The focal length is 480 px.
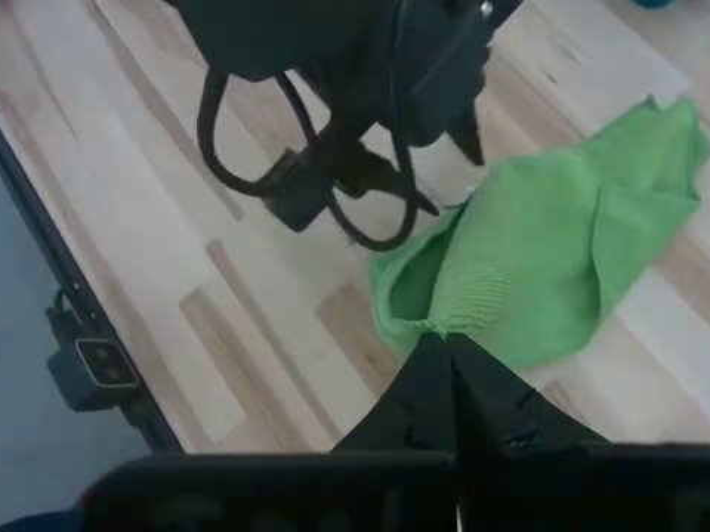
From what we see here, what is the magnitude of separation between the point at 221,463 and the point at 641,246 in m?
0.358

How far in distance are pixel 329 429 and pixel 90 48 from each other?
0.429 metres

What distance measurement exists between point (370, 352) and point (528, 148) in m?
0.206

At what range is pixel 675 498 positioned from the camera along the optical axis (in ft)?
0.110

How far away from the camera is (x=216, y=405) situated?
0.378m

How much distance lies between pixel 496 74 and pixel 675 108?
0.140m

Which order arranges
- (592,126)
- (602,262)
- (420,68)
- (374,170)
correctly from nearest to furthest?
1. (420,68)
2. (374,170)
3. (602,262)
4. (592,126)

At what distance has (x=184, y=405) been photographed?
0.383 m

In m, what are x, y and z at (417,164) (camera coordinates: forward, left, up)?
(0.394, -0.052, 0.083)

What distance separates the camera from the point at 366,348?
366 millimetres

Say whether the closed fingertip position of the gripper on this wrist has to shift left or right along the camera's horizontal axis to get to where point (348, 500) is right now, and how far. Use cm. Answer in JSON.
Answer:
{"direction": "left", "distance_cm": 2.0}

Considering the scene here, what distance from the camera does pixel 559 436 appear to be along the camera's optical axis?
0.060 m

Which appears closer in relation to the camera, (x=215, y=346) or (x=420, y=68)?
(x=420, y=68)

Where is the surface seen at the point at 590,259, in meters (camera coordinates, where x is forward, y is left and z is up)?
(0.330, -0.168, 0.005)

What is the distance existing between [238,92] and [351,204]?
6.07 inches

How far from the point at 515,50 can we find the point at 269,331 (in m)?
0.311

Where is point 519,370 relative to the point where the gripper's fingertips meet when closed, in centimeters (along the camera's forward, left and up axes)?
(23.1, -10.0, -5.6)

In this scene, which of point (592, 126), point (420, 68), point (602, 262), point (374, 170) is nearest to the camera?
point (420, 68)

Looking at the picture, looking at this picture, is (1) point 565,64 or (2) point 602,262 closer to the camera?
(2) point 602,262

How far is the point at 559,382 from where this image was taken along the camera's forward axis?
1.092 feet

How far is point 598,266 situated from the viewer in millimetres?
323

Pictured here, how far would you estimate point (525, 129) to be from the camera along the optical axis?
1.255ft

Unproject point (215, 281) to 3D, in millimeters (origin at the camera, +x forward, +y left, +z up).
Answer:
(403, 113, -13)

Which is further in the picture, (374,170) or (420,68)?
(374,170)

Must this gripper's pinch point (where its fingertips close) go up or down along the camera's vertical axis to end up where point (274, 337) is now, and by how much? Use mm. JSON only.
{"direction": "down", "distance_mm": 37}

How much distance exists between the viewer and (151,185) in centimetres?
43.6

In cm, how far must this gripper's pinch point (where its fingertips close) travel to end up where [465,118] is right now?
21.9
